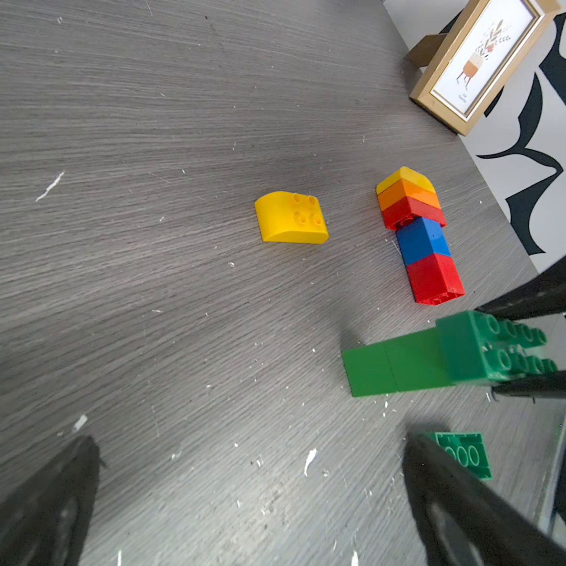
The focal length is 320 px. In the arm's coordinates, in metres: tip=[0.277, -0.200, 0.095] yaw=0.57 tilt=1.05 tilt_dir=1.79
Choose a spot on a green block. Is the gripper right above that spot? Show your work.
Green block: pixel (369, 374)
Going straight down, the gripper lands at: (164, 456)
Gap right in the image ≈ 0.131 m
Gap up in the image ≈ 0.045 m
Image right, in the arm's axes = (cos(yaw), sin(yaw)) = (cos(0.57), sin(0.57)) = (0.842, 0.540)
Image up, in the arm's axes = (-sin(yaw), cos(yaw)) = (-0.540, 0.842)
Move = gap right * image right + gap up * image up = 0.131 * (0.842, 0.540) + 0.045 * (-0.540, 0.842) = (0.086, 0.109) m
New position = tip + move = (0.277, -0.200) + (0.086, 0.109) = (0.363, -0.091) m
Length of the move = sqrt(0.086^2 + 0.109^2) = 0.139 m
Lined up (within 0.02 m)? 0.139 >= 0.02, so no
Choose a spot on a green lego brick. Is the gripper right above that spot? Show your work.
Green lego brick: pixel (490, 348)
Going straight down, the gripper lands at: (164, 456)
Gap right in the image ≈ 0.125 m
Gap up in the image ≈ 0.042 m
Image right, in the arm's axes = (cos(yaw), sin(yaw)) = (cos(0.57), sin(0.57)) = (0.842, 0.540)
Image up, in the arm's axes = (-sin(yaw), cos(yaw)) = (-0.540, 0.842)
Move = gap right * image right + gap up * image up = 0.125 * (0.842, 0.540) + 0.042 * (-0.540, 0.842) = (0.083, 0.103) m
New position = tip + move = (0.277, -0.200) + (0.083, 0.103) = (0.360, -0.097) m
Length of the move = sqrt(0.083^2 + 0.103^2) = 0.132 m
Lined up (within 0.02 m)? 0.132 >= 0.02, so no
